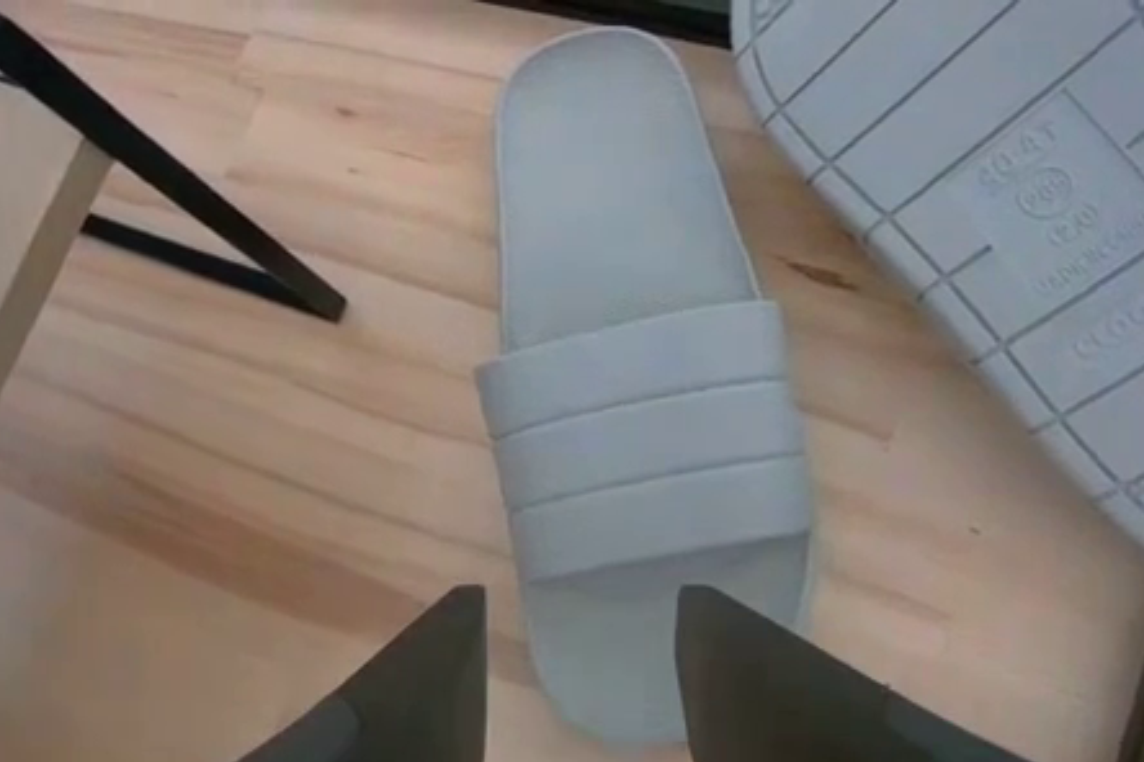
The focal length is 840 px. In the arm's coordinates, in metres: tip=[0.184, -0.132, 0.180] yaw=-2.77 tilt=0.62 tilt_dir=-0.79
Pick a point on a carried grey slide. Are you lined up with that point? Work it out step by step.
Carried grey slide: pixel (1031, 142)
Where the gripper would land if lowered vertically: (699, 630)
Error right in the image ~ 0.102 m
Error up in the image ~ 0.133 m
Image right, in the arm's axes = (cos(yaw), sin(yaw)) = (cos(-2.77), sin(-2.77)) = (-0.932, -0.363)
Image up, in the arm's axes = (-sin(yaw), cos(yaw)) = (0.363, -0.932)
Move = error right * image right + error up * image up = 0.102 * (-0.932, -0.363) + 0.133 * (0.363, -0.932) = (-0.047, -0.161) m
Goal = tip + move = (0.184, -0.132) + (-0.047, -0.161) = (0.137, -0.293) m
Distance to move = sqrt((-0.047)**2 + (-0.161)**2) = 0.168 m
Lined up (within 0.02 m)? 0.168 >= 0.02, so no
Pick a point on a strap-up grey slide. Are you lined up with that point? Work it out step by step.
Strap-up grey slide: pixel (642, 426)
Where the gripper would land if lowered vertically: (699, 630)
Error right in the image ~ -0.011 m
Error up in the image ~ 0.060 m
Image right, in the arm's axes = (cos(yaw), sin(yaw)) = (cos(-2.77), sin(-2.77)) = (-0.932, -0.363)
Image up, in the arm's axes = (-sin(yaw), cos(yaw)) = (0.363, -0.932)
Move = error right * image right + error up * image up = -0.011 * (-0.932, -0.363) + 0.060 * (0.363, -0.932) = (0.032, -0.052) m
Goal = tip + move = (0.184, -0.132) + (0.032, -0.052) = (0.216, -0.184) m
Distance to move = sqrt(0.032**2 + (-0.052)**2) = 0.061 m
Lined up (within 0.02 m)? 0.061 >= 0.02, so no
